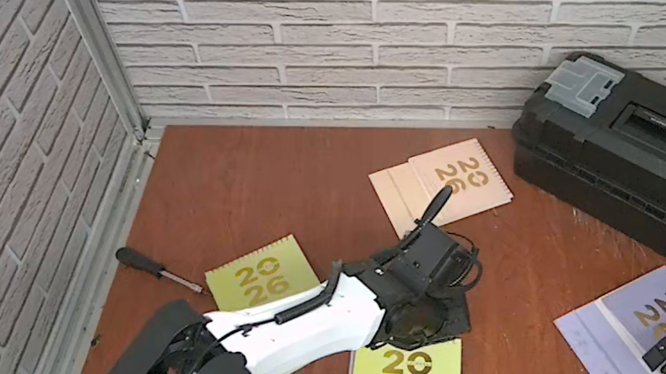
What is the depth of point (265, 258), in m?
1.02
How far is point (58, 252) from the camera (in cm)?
101.6
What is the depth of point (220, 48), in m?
1.15
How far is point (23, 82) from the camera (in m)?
0.91
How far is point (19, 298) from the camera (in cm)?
90.7
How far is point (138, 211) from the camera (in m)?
1.11
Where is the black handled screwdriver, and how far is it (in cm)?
(132, 256), 102.4 cm
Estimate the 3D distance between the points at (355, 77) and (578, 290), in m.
0.55
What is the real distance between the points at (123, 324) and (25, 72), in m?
0.39
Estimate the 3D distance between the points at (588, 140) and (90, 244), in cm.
85.6
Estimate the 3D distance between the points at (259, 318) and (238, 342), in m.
0.04
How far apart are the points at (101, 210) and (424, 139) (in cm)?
60.0
